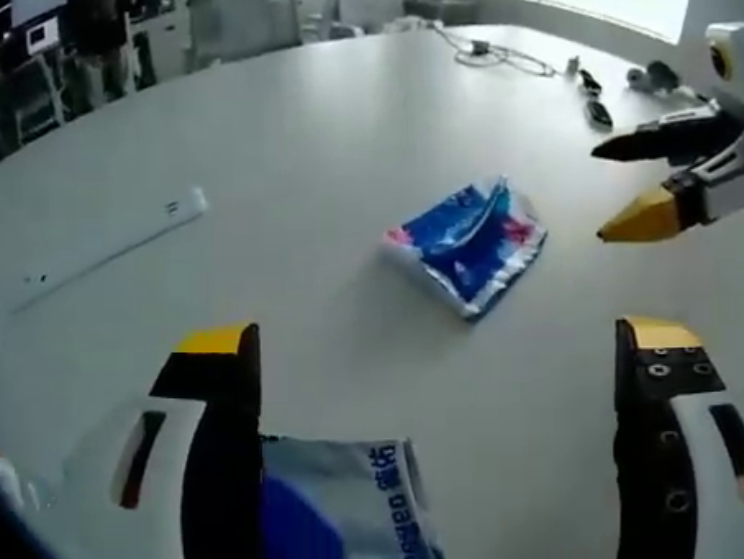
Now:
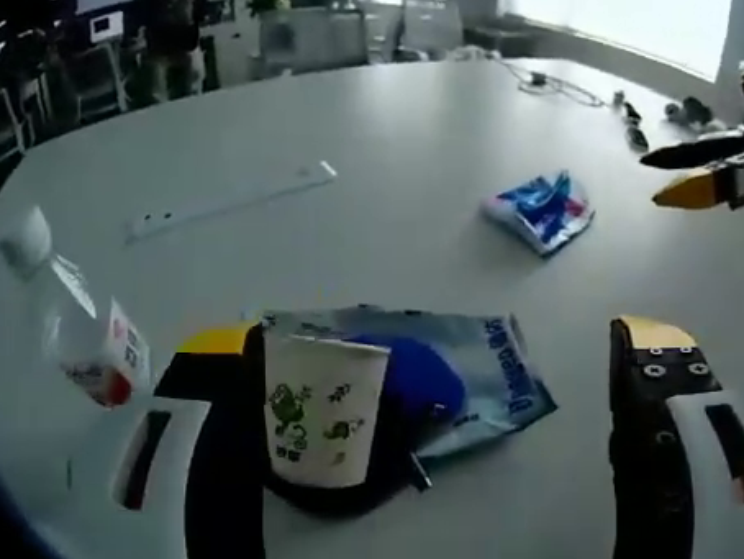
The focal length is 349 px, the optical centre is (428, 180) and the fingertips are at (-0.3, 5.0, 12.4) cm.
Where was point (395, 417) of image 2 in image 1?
out of view
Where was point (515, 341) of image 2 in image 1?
[409, 485]
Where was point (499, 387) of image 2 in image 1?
[389, 545]
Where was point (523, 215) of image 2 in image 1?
[432, 265]
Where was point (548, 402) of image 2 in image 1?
out of view
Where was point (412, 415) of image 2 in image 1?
out of view
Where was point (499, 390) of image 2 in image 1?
[389, 549]
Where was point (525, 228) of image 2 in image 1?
[436, 284]
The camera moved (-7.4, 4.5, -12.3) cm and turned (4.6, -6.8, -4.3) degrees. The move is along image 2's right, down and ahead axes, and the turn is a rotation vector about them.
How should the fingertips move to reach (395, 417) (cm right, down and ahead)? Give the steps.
In image 1: out of view, so can't triangulate
Estimated depth ≈ 17.9 cm
Right of the camera ≈ -2.0 cm
Down from the camera ≈ 14.7 cm
Offset = (right, down, depth) − fingertips = (-2.0, 14.7, 17.9) − (-0.3, 5.0, 12.4) = (-1.7, 9.7, 5.5) cm
Would the fingertips close on that exact spot? no
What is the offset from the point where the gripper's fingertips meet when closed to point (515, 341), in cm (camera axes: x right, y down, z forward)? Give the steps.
In image 1: (409, 485)
Lens distortion: too large to triangulate
Estimated depth ≈ 23.9 cm
Right of the camera ≈ 6.6 cm
Down from the camera ≈ 12.3 cm
Offset = (right, down, depth) − fingertips = (6.6, 12.3, 23.9) − (-0.3, 5.0, 12.4) = (6.9, 7.3, 11.5) cm
Would the fingertips close on that exact spot? no
